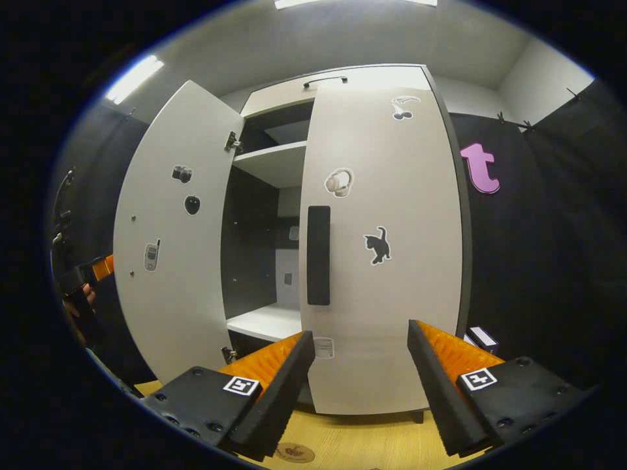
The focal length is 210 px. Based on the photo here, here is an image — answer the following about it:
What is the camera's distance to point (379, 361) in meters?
0.257

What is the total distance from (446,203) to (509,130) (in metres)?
0.944

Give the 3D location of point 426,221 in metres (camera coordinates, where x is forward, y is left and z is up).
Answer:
(0.264, -0.158, 0.023)

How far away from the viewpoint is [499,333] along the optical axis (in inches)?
19.87

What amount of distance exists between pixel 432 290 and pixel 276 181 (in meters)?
0.624

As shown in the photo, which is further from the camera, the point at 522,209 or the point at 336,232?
the point at 522,209

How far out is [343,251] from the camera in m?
0.293

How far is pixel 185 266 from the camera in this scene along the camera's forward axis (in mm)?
401

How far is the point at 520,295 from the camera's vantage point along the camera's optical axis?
1.601ft

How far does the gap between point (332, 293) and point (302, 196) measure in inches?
6.79

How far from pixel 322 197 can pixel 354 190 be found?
5.0cm

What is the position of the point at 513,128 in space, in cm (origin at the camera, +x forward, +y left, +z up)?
(53.4, -93.0, 63.0)

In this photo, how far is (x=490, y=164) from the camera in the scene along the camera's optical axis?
58.3 cm

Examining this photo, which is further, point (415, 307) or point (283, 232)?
point (283, 232)

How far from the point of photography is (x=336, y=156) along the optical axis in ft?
1.058

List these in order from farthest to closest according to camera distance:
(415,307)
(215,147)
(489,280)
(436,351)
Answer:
1. (489,280)
2. (215,147)
3. (415,307)
4. (436,351)

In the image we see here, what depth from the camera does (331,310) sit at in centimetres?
28.9

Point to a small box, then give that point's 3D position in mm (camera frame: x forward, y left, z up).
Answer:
(483, 339), at (315, -390, -289)
